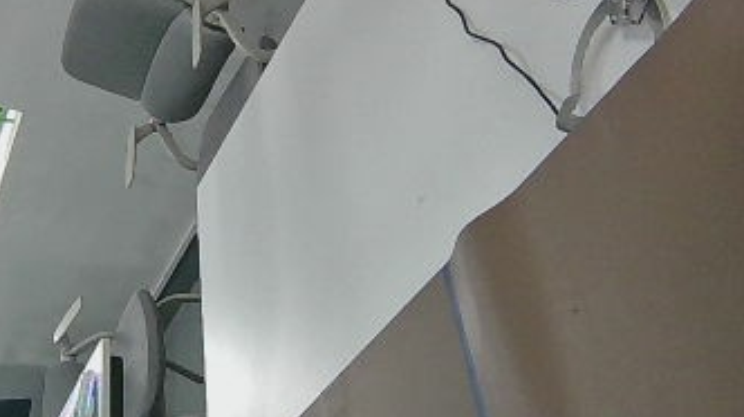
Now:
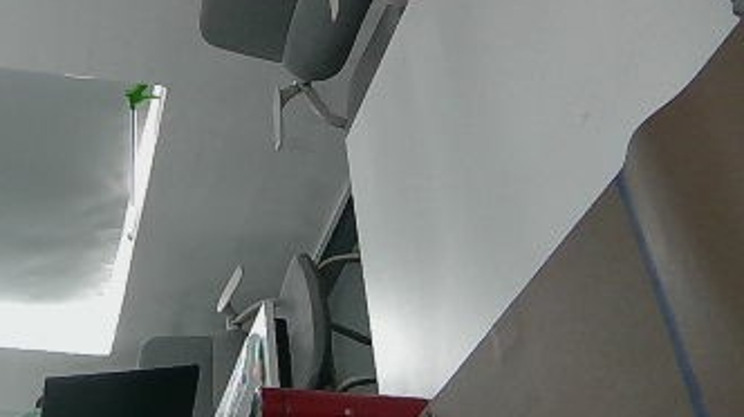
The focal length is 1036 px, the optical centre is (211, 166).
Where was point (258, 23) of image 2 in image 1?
[120, 60]
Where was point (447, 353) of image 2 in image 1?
[277, 406]
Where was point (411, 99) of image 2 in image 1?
[262, 159]
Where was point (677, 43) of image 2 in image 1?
[507, 145]
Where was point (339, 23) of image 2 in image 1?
[199, 70]
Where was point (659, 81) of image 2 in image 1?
[489, 177]
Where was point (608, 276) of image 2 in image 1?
[429, 359]
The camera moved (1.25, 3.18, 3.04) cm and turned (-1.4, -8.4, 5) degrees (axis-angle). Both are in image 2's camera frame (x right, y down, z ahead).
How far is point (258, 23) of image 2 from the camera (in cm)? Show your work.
Same point in image 1: (120, 60)
Lens distortion: small
Corrected for the turn = (120, 60) rotated by (1.4, 8.4, -5) degrees = (262, 36)
Shift in y = 36 - 23 = 13 px
Pixels from centre = 36 - 166 = -130 px
Depth = (focal length * move down - pixels from centre * move ahead) / shift = (1036 * 3.18 - (-130) * 3.04) / 13 = (3294.48 - (-395.2)) / 13 = 3689.68 / 13 = 283.8 cm
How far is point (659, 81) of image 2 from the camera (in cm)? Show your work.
Same point in image 1: (489, 177)
Lens distortion: small
Corrected for the turn = (489, 177) rotated by (1.4, 8.4, -5) degrees = (658, 119)
Shift in y = 119 - 81 = 38 px
Pixels from centre = 119 - 166 = -47 px
Depth = (focal length * move down - pixels from centre * move ahead) / shift = (1036 * 3.18 - (-47) * 3.04) / 38 = (3294.48 - (-142.88)) / 38 = 3437.36 / 38 = 90.5 cm
